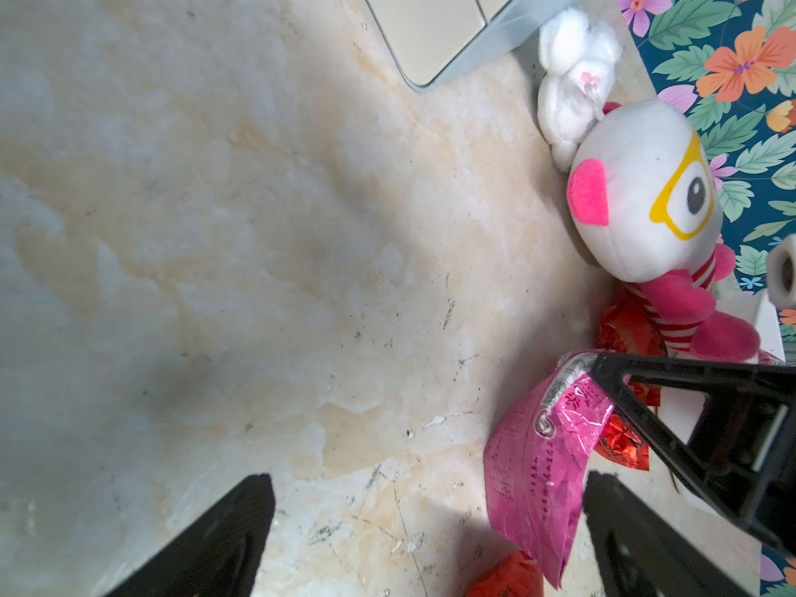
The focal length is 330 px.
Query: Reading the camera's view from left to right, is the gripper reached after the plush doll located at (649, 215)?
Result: no
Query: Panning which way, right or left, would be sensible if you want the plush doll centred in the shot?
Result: right
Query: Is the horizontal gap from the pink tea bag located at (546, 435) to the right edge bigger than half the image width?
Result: no
